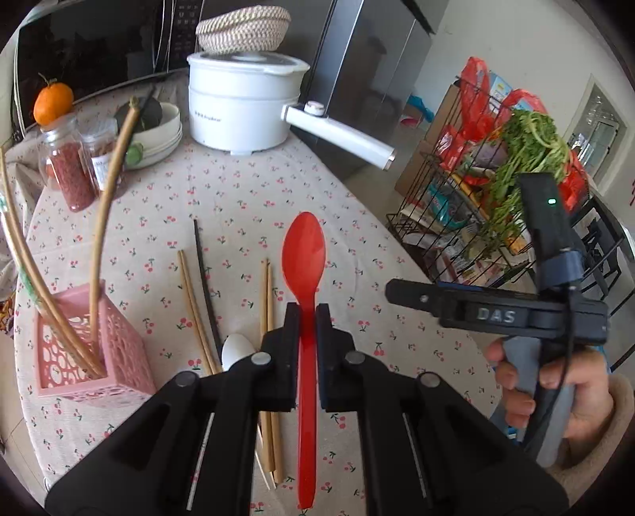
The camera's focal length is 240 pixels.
Where along the depth axis is the spot at [472, 264], counting from the camera (cm)? Roughly is fine.
roughly 37 centimeters
Can you tell how far the spot at [268, 443] is from the camera (cm)? Roughly is fine.
roughly 16 centimeters
What's the camera's distance to the spot at [443, 176] (cm)? Roughly is fine.
roughly 39 centimeters
The spot at [275, 374]: more than 20 centimeters from the lens or not? (Y/N)
N
Can you tell how far the spot at [135, 153] is from the camera (cm)? Roughly is fine.
roughly 27 centimeters
